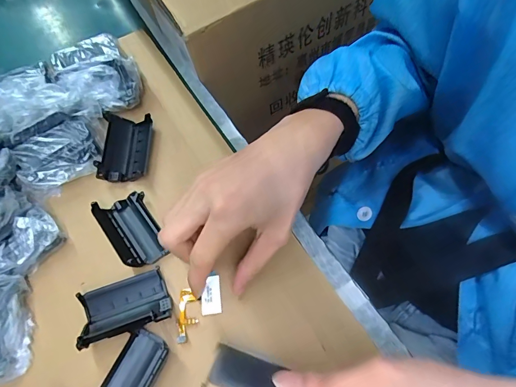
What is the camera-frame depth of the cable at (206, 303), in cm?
29.3
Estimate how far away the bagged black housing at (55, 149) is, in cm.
33.9
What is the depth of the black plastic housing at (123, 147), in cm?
35.9
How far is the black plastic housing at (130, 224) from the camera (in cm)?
31.8
